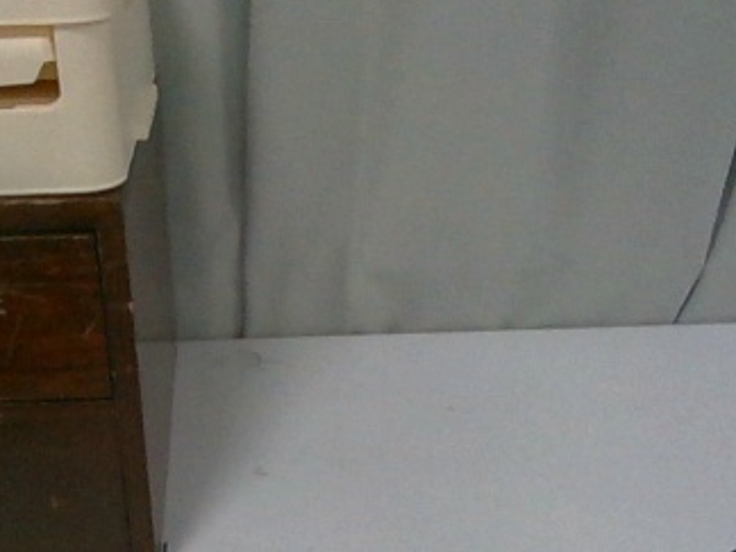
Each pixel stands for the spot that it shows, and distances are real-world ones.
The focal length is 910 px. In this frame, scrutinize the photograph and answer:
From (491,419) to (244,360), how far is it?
0.192m

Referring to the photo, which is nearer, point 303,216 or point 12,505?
point 12,505

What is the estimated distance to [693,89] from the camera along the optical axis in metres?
0.659

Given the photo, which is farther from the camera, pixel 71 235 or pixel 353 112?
pixel 353 112

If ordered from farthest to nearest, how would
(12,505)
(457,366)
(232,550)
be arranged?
1. (457,366)
2. (232,550)
3. (12,505)

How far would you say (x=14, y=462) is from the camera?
0.409 metres

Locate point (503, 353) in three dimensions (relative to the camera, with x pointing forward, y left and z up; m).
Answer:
(0.721, -0.103, -0.061)

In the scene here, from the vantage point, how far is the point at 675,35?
0.638 m

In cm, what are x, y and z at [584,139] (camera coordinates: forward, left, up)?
(66.7, -14.7, 9.2)

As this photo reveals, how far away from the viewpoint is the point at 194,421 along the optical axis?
0.610m

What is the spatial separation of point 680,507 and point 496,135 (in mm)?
272

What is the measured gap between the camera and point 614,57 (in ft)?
2.099

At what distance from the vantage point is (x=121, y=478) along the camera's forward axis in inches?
16.67

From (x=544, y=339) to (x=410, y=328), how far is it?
0.108 m

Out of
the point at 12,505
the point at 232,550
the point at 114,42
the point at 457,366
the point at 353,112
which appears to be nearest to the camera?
the point at 114,42

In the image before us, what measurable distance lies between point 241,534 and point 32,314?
7.86 inches

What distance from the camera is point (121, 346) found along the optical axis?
39.1 centimetres

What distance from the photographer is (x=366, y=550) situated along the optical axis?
504mm

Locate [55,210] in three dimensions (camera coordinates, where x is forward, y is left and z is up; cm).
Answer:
(36.0, 12.7, 2.7)

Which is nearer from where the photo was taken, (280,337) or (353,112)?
(353,112)

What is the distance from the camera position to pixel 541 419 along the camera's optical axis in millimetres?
640

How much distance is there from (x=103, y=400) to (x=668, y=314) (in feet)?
1.643

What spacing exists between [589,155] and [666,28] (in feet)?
0.301
